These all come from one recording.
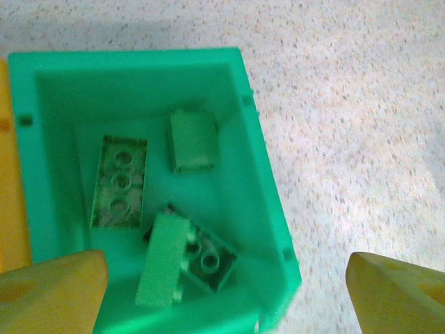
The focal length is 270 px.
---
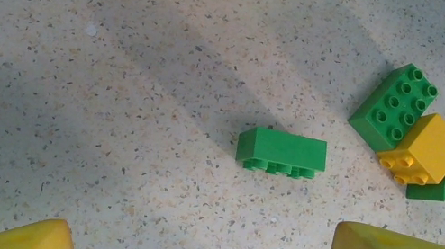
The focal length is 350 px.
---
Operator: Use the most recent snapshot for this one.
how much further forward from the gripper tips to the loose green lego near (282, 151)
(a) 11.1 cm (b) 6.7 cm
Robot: a
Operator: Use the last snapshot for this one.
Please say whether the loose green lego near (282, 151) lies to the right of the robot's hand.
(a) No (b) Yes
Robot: b
